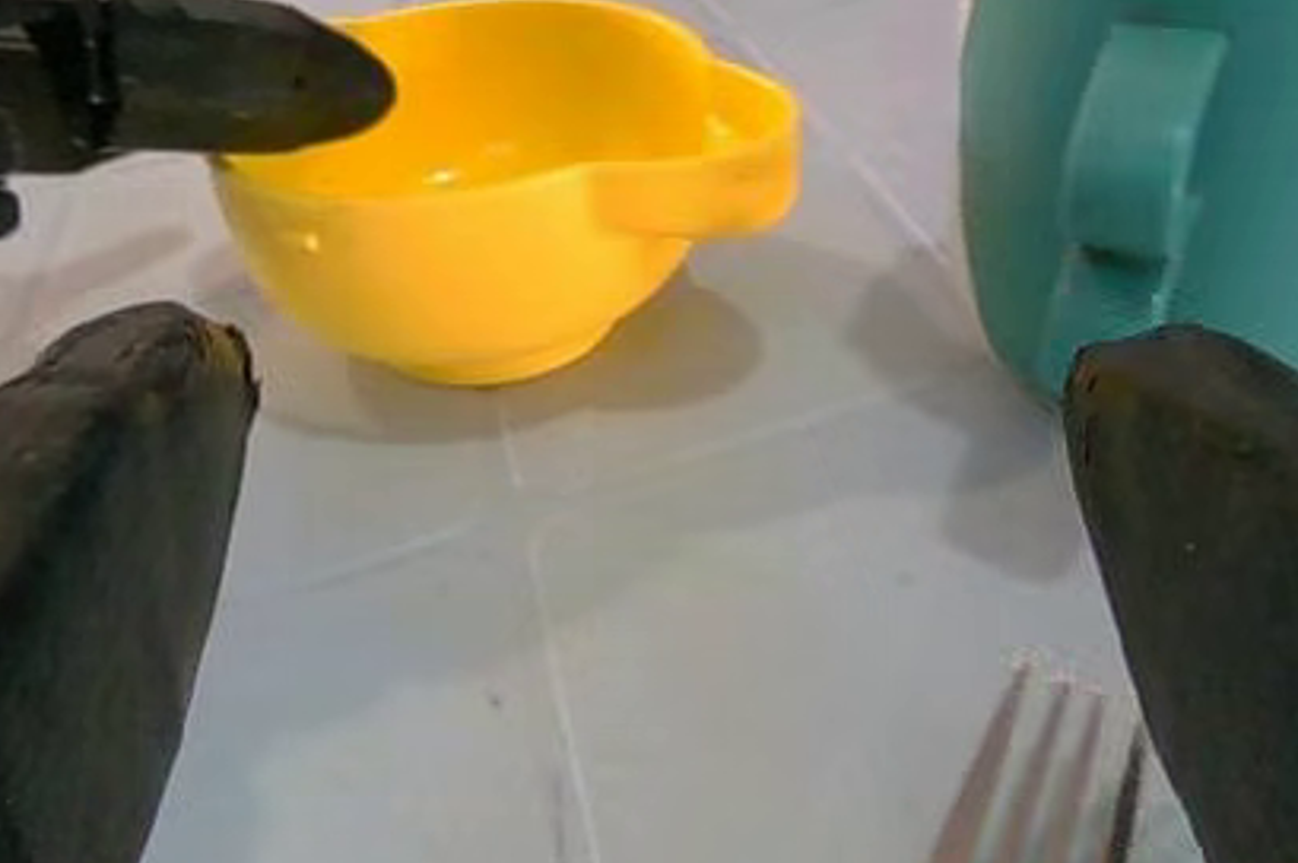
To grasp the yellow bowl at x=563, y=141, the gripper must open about 0.104 meters.
